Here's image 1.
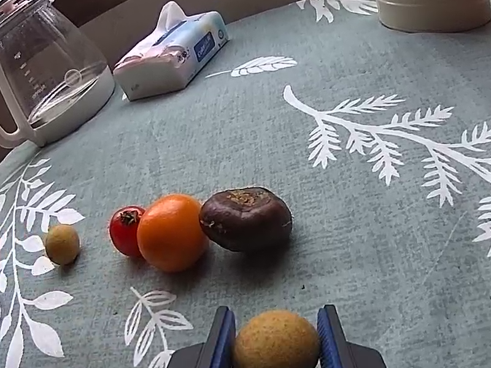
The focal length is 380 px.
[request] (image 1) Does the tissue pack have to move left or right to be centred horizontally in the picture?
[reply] Right
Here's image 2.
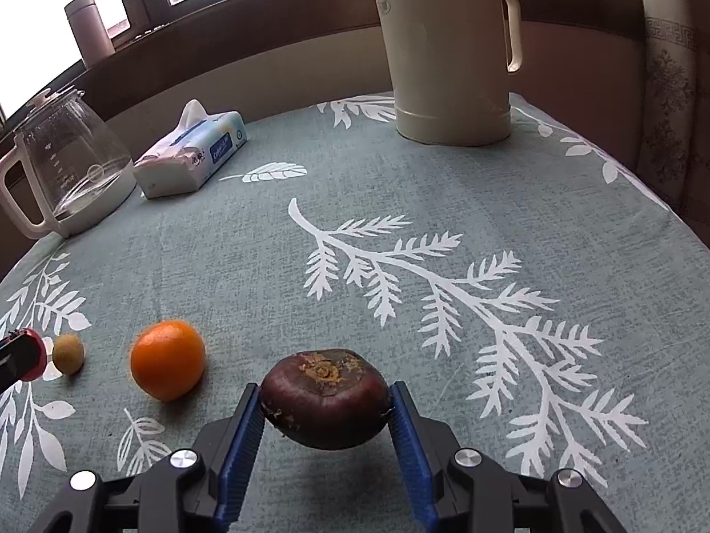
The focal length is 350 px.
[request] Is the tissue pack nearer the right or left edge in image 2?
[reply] Left
